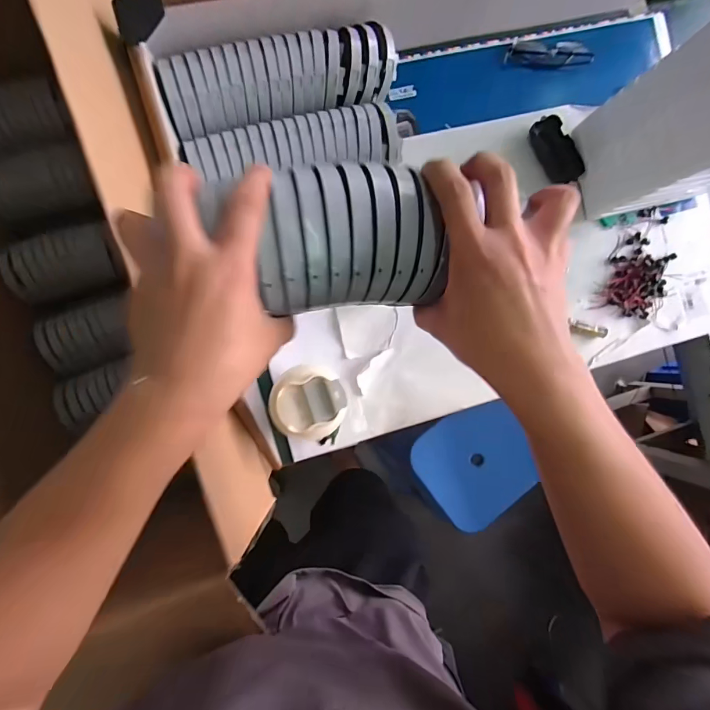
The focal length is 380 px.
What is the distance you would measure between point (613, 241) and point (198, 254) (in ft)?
2.295

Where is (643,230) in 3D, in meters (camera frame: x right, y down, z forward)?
(0.494, -0.213, 0.648)

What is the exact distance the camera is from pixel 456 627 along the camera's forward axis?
4.040 ft

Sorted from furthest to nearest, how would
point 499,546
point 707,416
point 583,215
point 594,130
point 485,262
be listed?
point 499,546 > point 707,416 > point 583,215 > point 594,130 > point 485,262

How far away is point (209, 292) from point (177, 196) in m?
0.056

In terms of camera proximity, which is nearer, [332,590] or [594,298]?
[332,590]

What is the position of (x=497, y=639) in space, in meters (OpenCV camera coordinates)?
(0.438, 0.879, 1.165)

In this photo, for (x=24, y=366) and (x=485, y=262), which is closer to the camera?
(x=485, y=262)

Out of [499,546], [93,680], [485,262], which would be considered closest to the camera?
[485,262]

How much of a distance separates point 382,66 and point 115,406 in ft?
1.770

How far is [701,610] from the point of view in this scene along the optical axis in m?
0.225

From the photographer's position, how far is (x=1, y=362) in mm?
583

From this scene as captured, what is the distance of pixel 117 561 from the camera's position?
25.0 centimetres

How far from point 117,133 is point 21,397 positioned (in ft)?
1.542

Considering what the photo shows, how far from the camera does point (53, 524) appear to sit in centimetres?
21.8

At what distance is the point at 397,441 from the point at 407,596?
2.475 ft

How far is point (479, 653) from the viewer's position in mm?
1187

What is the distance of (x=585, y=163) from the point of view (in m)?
0.608

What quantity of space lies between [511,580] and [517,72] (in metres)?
1.313

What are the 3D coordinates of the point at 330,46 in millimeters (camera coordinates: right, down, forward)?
(-31, -399, 489)

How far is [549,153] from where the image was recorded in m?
0.624

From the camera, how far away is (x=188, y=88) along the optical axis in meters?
0.468
